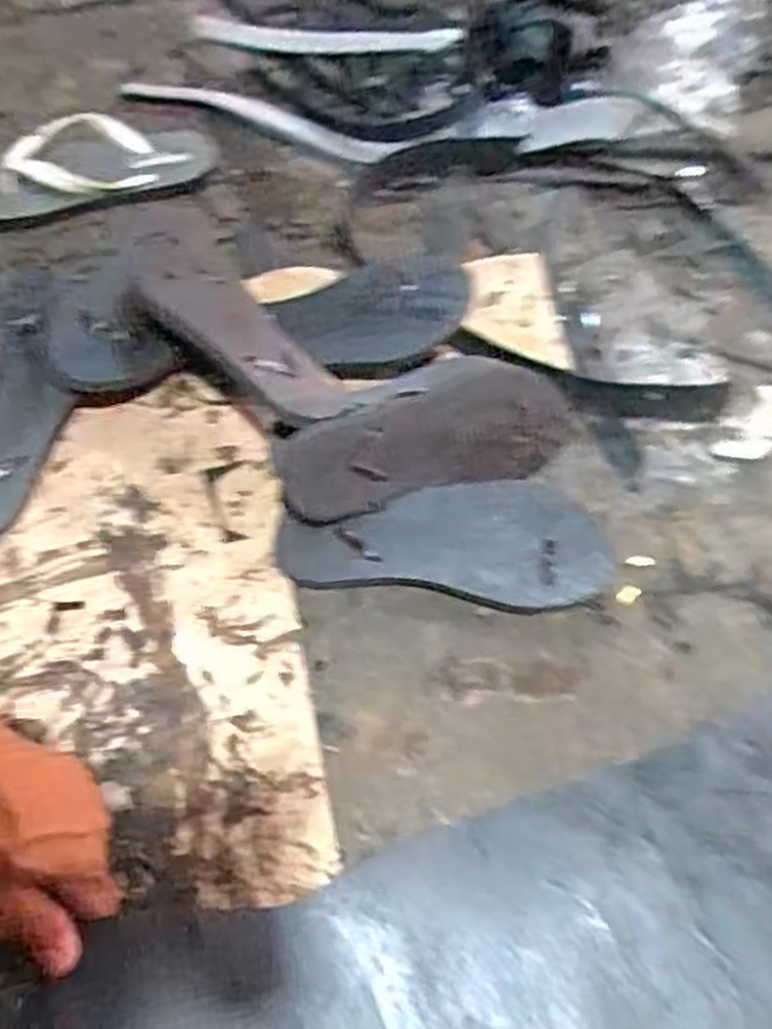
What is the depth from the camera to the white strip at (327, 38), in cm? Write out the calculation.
Edges: (192, 33), (456, 45)
Physical size across the line of sight ≈ 35.2 cm
Size in pixels = √((456 - 192)² + (45 - 33)²) = 264 px
Focal length ≈ 800 px
Depth = focal length × physical size / size in pixels = 800 × 35.2 / 264 = 106.7 cm
